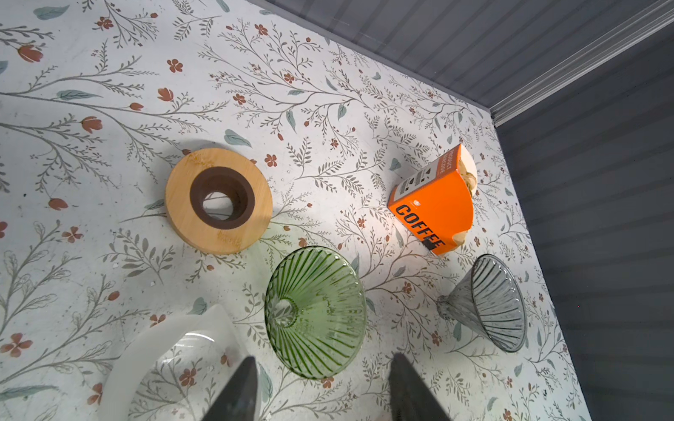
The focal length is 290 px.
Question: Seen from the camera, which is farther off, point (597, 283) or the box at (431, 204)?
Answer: point (597, 283)

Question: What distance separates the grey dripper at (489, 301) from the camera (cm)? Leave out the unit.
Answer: 40.4

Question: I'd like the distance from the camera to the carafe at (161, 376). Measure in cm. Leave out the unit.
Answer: 22.3

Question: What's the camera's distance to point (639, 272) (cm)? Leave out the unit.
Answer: 57.3

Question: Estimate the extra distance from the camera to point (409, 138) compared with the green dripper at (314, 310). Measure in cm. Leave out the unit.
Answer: 23.3

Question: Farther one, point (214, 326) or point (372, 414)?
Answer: point (372, 414)

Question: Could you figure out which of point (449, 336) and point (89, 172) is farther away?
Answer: point (449, 336)

